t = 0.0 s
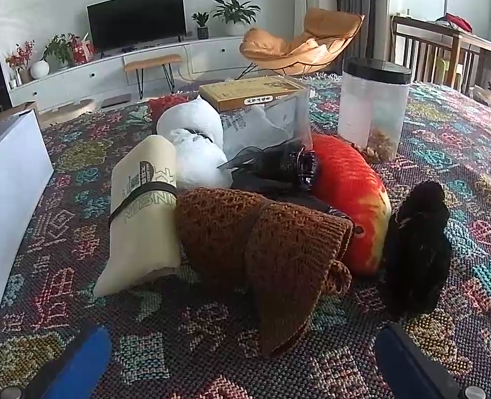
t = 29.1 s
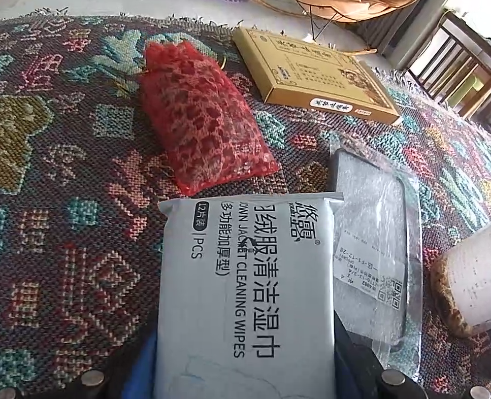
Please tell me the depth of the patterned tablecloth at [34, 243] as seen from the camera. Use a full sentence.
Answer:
From where the picture was taken, the patterned tablecloth at [34, 243] is about 14.7 centimetres away.
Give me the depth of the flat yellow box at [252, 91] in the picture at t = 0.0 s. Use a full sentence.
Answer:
The photo places the flat yellow box at [252, 91] in the picture at t = 0.0 s at a depth of 56.3 centimetres.
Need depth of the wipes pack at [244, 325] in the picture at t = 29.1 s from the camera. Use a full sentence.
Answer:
By my estimate, the wipes pack at [244, 325] in the picture at t = 29.1 s is 9.1 centimetres from the camera.
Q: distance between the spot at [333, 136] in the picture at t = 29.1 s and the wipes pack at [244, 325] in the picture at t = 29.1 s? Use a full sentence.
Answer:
The segment joining the spot at [333, 136] in the picture at t = 29.1 s and the wipes pack at [244, 325] in the picture at t = 29.1 s has a length of 24.1 centimetres.
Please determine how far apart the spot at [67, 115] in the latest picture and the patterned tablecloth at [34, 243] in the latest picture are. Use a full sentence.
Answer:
The Euclidean distance from the spot at [67, 115] in the latest picture to the patterned tablecloth at [34, 243] in the latest picture measures 10.8 centimetres.
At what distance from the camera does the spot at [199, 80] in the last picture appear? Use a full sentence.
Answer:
The spot at [199, 80] in the last picture lies at roughly 19.9 centimetres from the camera.
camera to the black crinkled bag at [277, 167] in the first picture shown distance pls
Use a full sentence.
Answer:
The camera sees the black crinkled bag at [277, 167] in the first picture shown at a depth of 25.7 centimetres.
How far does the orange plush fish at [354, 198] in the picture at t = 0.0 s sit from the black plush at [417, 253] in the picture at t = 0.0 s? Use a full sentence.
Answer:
The estimated distance from the orange plush fish at [354, 198] in the picture at t = 0.0 s to the black plush at [417, 253] in the picture at t = 0.0 s is 7.3 centimetres.
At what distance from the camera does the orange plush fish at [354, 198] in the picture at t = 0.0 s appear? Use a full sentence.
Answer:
The orange plush fish at [354, 198] in the picture at t = 0.0 s is at a depth of 24.6 centimetres.
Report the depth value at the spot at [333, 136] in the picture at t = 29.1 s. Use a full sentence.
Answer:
In camera coordinates, the spot at [333, 136] in the picture at t = 29.1 s has a depth of 29.3 centimetres.
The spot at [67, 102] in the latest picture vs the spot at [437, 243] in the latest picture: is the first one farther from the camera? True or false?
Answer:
False
